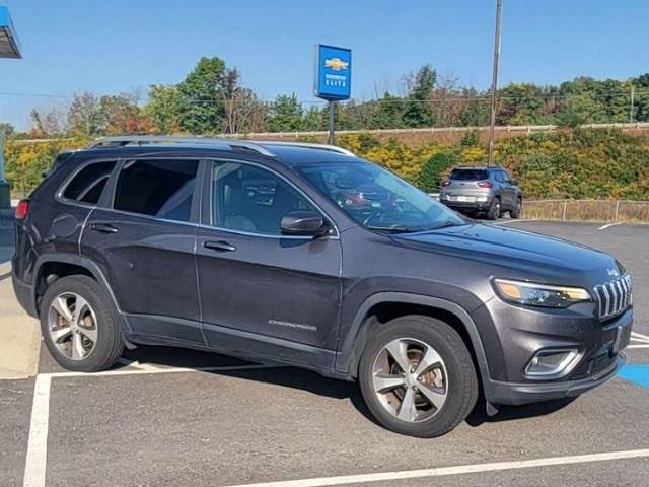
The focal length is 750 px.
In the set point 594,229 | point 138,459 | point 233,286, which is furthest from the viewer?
point 594,229

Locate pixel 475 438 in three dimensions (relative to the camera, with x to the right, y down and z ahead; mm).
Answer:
(935, 1213, 4688)

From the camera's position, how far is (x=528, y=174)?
43.3 m

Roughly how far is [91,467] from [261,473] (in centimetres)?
94

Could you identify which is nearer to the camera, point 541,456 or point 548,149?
point 541,456

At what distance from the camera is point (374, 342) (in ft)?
15.5

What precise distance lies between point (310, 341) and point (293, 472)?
0.97m

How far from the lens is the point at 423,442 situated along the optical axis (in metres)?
4.59

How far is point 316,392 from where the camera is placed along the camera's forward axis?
18.3 feet

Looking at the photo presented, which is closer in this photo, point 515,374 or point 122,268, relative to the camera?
point 515,374

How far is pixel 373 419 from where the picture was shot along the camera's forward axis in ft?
16.3

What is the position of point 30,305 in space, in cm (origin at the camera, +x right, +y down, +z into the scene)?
(-240, 51, 618)

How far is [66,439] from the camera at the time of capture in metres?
4.55

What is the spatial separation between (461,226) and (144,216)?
2.34m

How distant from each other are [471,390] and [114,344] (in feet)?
9.16

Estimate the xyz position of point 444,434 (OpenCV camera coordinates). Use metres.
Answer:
(0.74, 1.18, 4.67)

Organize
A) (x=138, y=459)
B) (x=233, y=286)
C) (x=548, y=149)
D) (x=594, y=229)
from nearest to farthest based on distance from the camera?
1. (x=138, y=459)
2. (x=233, y=286)
3. (x=594, y=229)
4. (x=548, y=149)

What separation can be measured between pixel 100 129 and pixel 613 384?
197 feet

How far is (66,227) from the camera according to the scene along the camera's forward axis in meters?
5.92

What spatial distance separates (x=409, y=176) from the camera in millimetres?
45156

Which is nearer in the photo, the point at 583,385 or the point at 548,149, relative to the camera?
the point at 583,385

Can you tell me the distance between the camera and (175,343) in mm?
5477

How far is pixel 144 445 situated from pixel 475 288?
215 centimetres
